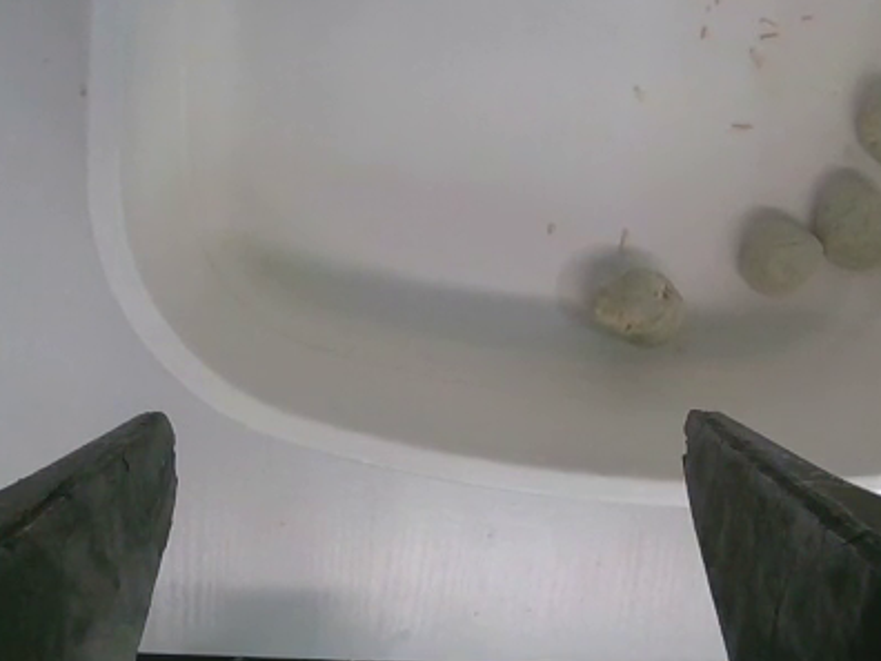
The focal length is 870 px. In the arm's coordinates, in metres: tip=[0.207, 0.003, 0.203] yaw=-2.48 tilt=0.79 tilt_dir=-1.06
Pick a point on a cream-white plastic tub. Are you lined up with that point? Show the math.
Cream-white plastic tub: at (437, 47)
Where the gripper would land if lowered vertically: (358, 327)
Offset right in the image ~ 0.031 m
Offset up in the image ~ 0.106 m
Image right, in the arm's axes = (cos(yaw), sin(yaw)) = (cos(-2.48), sin(-2.48)) = (-0.789, -0.614)
Image up, in the arm's axes = (-sin(yaw), cos(yaw)) = (0.614, -0.789)
Move = offset right * image right + offset up * image up = 0.031 * (-0.789, -0.614) + 0.106 * (0.614, -0.789) = (0.041, -0.103) m
Goal = tip + move = (0.207, 0.003) + (0.041, -0.103) = (0.248, -0.100) m
Distance to move = sqrt(0.041**2 + (-0.103)**2) = 0.111 m
Lined up (within 0.02 m)? 0.111 >= 0.02, so no
